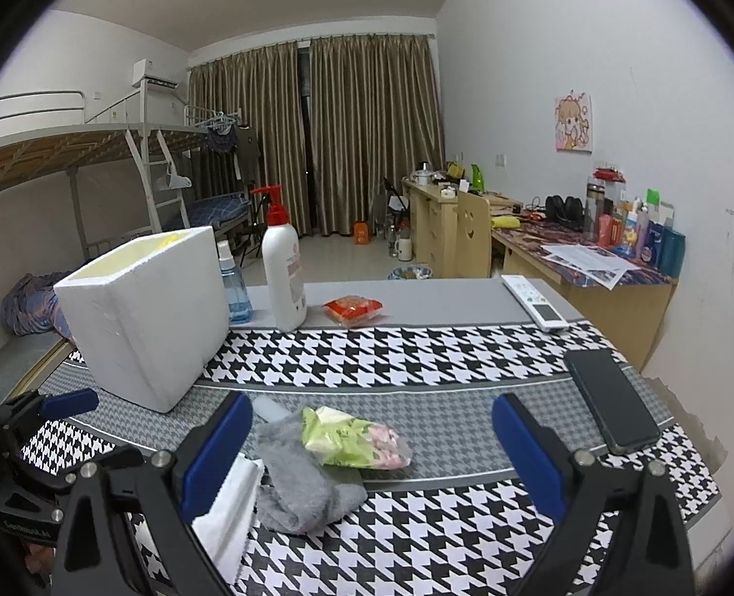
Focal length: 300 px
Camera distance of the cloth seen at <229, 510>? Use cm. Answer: Depth: 16 cm.
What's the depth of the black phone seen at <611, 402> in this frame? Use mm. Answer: Approximately 229 mm.
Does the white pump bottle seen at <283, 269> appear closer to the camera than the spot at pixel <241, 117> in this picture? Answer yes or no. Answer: yes
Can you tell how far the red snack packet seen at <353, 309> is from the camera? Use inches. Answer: 17 in or so.
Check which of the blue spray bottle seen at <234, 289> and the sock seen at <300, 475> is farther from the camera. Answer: the blue spray bottle
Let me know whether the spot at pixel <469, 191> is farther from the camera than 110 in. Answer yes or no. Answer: no
